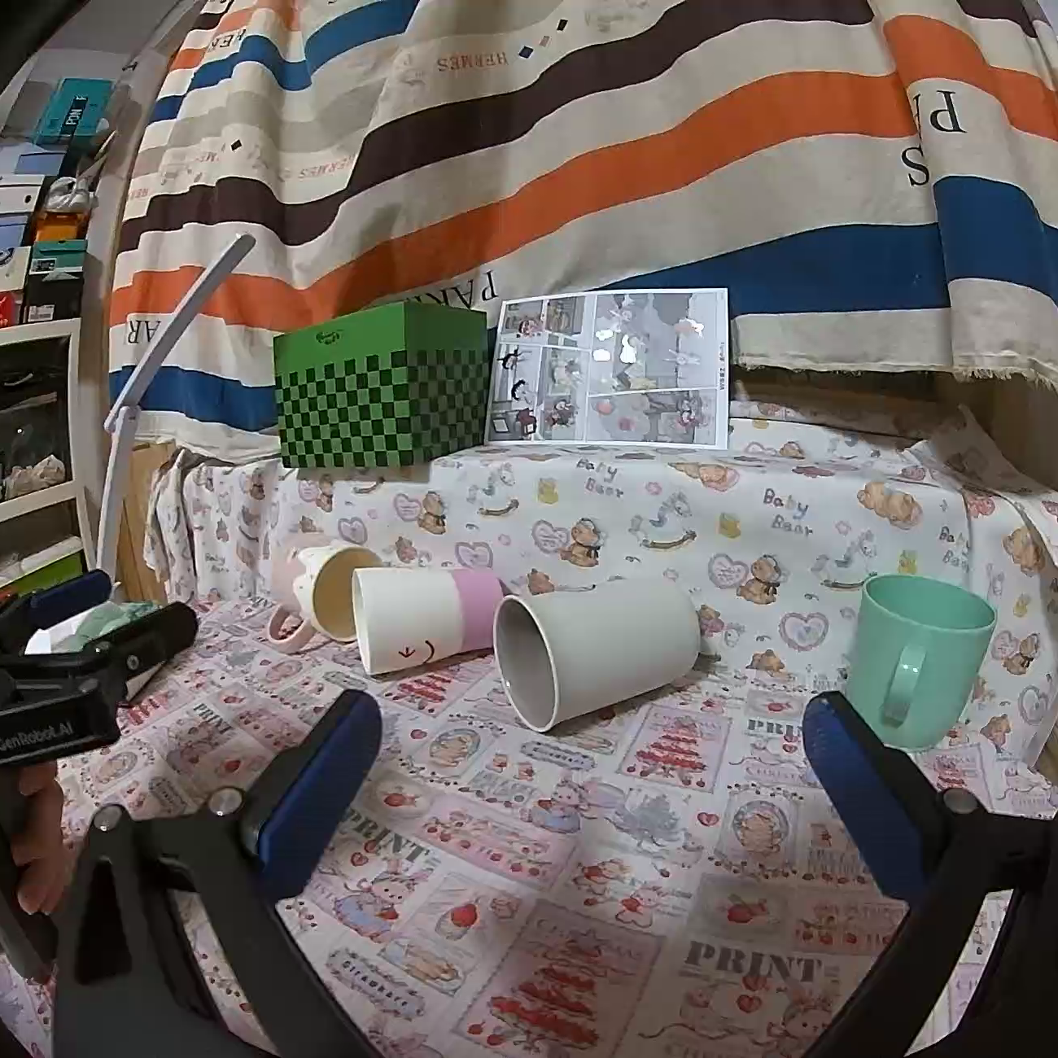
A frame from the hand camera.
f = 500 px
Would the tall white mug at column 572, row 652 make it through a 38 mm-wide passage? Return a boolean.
false

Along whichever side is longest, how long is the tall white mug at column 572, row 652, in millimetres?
134 mm

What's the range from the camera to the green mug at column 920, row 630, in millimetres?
217 mm

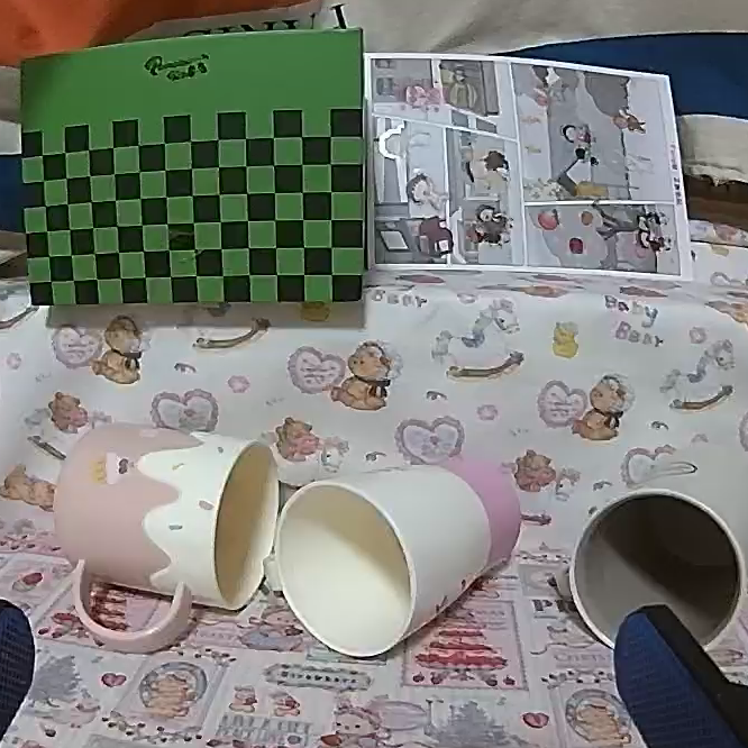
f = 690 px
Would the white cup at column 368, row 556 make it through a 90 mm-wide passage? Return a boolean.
true

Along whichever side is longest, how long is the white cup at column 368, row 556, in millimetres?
117 mm

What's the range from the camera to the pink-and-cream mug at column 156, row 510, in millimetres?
295 mm

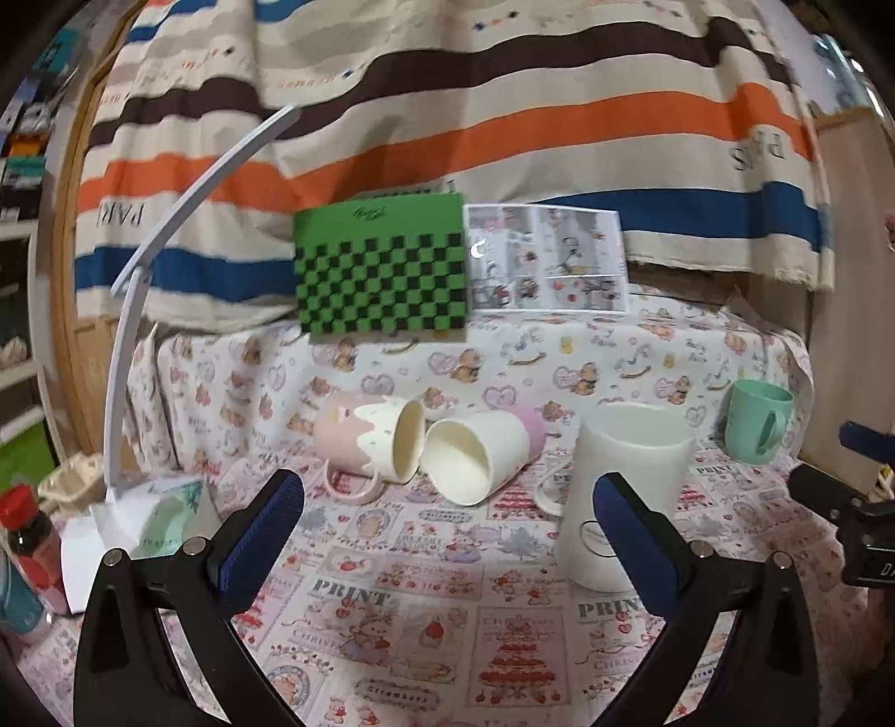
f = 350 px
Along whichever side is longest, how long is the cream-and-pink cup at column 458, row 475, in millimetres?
118 mm

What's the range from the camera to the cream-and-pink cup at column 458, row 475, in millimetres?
314 mm

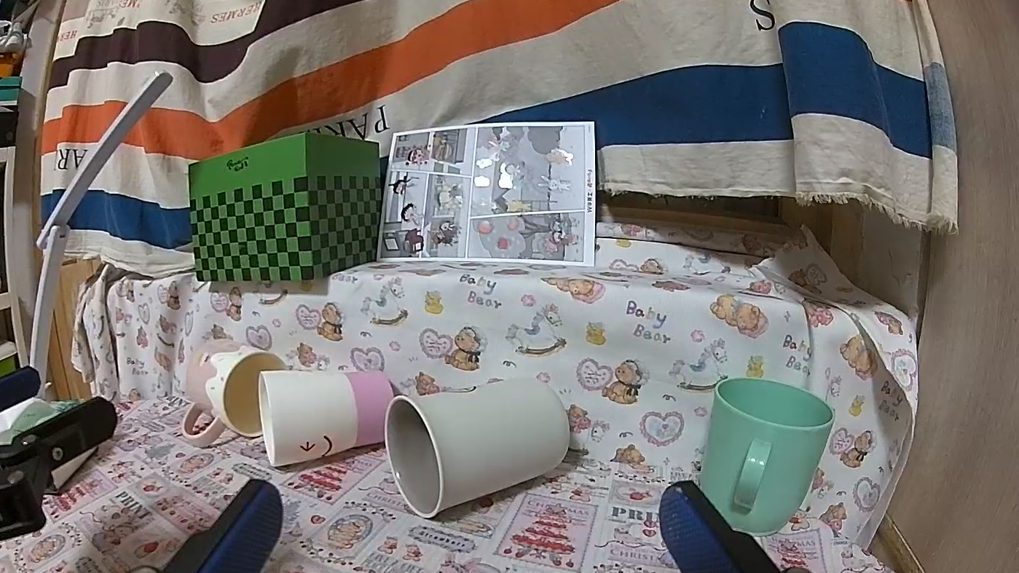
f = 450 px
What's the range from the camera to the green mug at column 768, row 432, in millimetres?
216 mm

